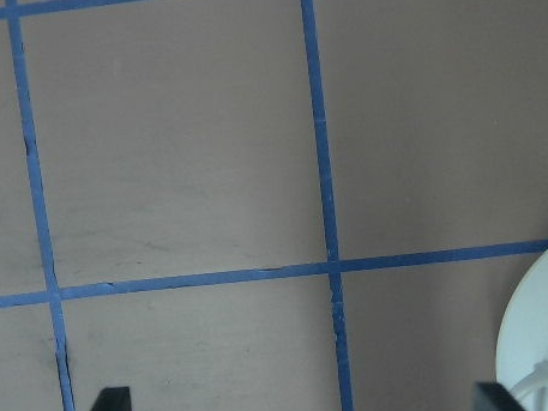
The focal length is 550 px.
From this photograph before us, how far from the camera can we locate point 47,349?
472 millimetres

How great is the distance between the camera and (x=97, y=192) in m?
0.456

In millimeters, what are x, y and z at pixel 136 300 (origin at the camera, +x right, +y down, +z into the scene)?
(-116, 80, 466)

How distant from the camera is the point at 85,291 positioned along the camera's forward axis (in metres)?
0.466

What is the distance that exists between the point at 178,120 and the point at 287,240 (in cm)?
13.3

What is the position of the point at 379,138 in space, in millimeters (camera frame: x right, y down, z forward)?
(85, -54, 447)

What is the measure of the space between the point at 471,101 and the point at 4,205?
1.287 ft

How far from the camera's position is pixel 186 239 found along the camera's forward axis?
459 millimetres

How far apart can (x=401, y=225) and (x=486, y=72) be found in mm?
138

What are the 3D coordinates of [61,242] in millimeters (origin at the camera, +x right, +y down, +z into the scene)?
(-178, 31, 461)

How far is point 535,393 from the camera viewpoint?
35.8 cm

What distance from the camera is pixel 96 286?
0.465 m

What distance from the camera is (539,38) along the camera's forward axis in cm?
43.6

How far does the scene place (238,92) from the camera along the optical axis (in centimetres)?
44.5

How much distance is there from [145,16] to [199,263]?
205 mm

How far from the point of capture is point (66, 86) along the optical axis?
447mm

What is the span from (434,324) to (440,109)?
0.574 ft

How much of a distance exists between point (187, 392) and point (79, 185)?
7.79 inches
